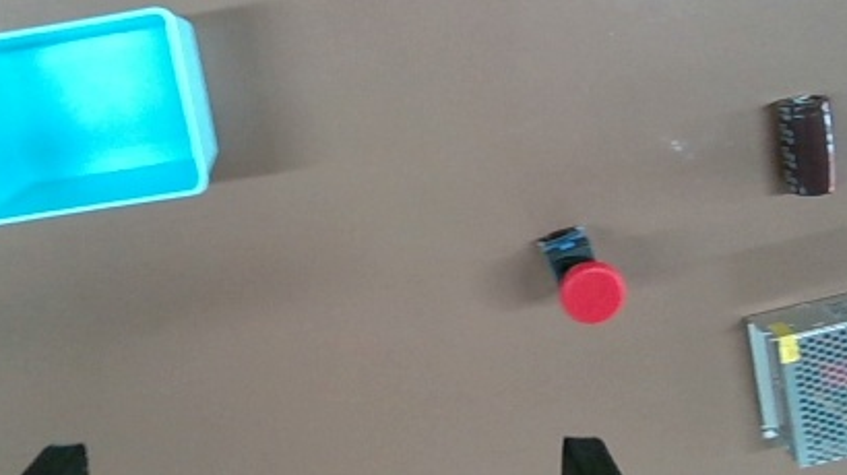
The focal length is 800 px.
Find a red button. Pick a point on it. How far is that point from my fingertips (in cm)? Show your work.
Where the fingertips would meet: pixel (330, 460), depth: about 16.4 cm
Red button: pixel (591, 288), depth: about 47.5 cm
Forward = object depth - fingertip depth = 47.5 - 16.4 = 31.1 cm
Right of the fingertips: about 13.6 cm
Down from the fingertips: about 1.5 cm
Distance = sqrt(forward^2 + right^2 + down^2) = sqrt(31.1^2 + 13.6^2 + 1.5^2) = 34.0 cm
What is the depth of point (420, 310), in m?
0.551
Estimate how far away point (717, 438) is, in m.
0.572
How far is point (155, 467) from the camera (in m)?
0.574
